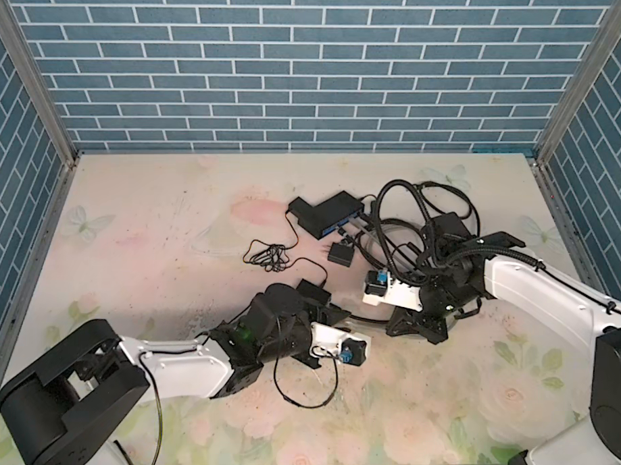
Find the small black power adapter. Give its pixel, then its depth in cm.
(340, 253), 103.7 cm
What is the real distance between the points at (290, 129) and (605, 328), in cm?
85.9
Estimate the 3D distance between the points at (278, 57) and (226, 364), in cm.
67.7
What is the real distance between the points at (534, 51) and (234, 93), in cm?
66.0
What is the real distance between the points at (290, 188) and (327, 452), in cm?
57.1
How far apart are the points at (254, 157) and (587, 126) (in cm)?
76.6
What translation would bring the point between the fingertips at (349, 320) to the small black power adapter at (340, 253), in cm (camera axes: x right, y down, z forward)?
0.7, -9.4, 19.1
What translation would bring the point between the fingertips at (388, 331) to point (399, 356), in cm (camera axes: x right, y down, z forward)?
3.2, 6.1, 5.8
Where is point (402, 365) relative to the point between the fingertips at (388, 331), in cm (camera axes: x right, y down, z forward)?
3.4, 7.4, 4.8
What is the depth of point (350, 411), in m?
0.848
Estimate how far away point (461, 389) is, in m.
0.875
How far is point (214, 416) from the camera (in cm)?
84.5
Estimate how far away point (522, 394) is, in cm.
87.0
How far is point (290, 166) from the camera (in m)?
1.229
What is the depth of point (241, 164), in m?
1.235
